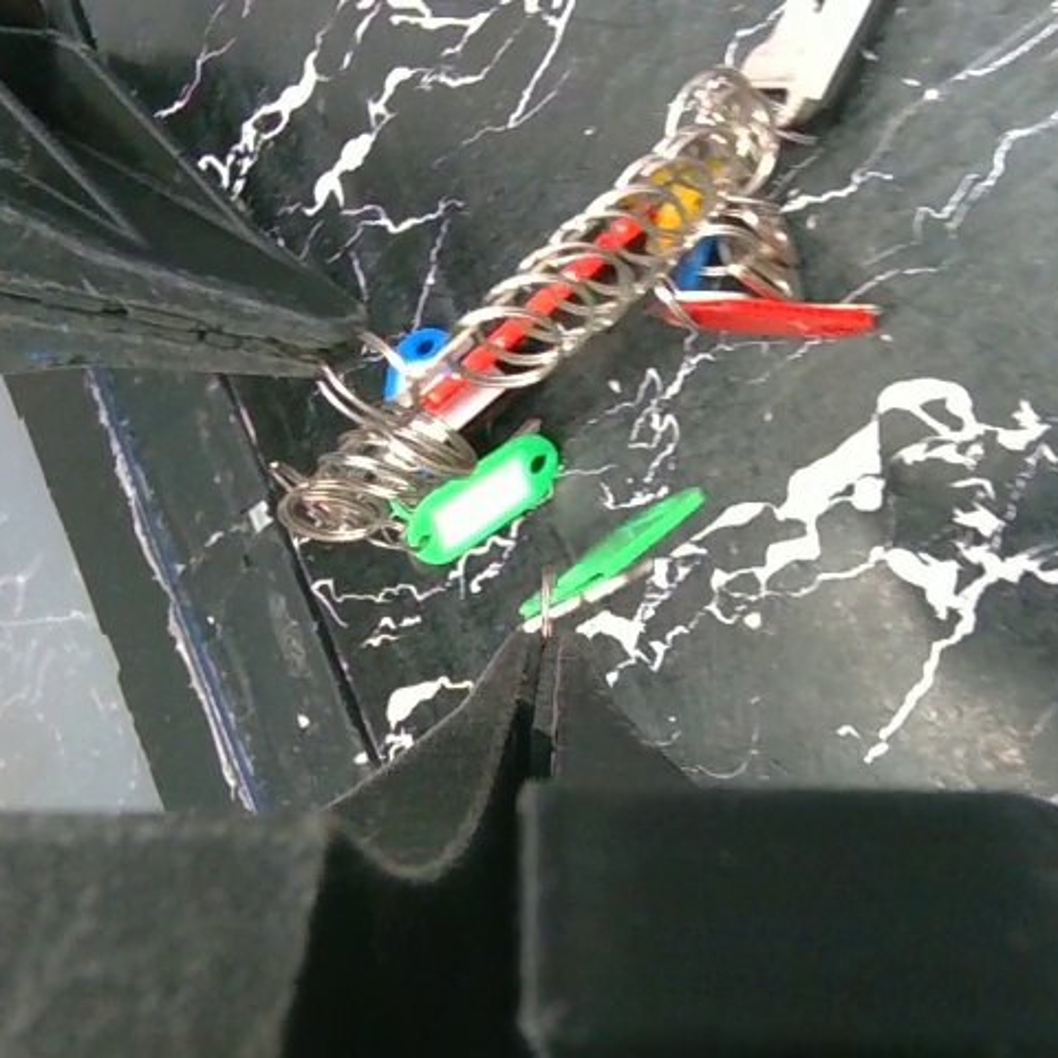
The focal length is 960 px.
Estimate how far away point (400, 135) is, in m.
0.29
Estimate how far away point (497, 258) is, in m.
0.27
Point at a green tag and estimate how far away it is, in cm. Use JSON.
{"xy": [479, 501], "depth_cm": 25.8}
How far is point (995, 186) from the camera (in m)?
0.20
